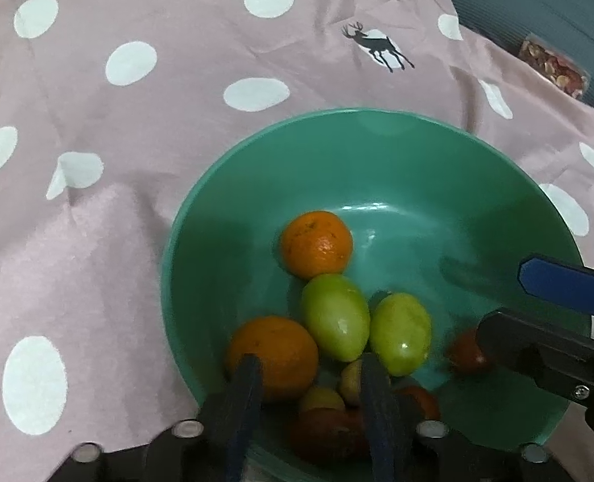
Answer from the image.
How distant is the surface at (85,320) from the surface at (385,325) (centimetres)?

Roughly 18.7 centimeters.

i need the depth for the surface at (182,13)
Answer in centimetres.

37.9 centimeters or so.

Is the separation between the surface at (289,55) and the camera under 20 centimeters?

no

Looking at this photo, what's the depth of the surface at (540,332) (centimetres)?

About 8.0 centimeters.

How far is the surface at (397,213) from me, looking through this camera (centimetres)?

Depth: 23.8 centimeters.

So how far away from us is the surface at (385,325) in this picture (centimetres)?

The camera is 17.2 centimeters from the surface at (385,325).

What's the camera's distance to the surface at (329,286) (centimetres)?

Approximately 18.3 centimeters.

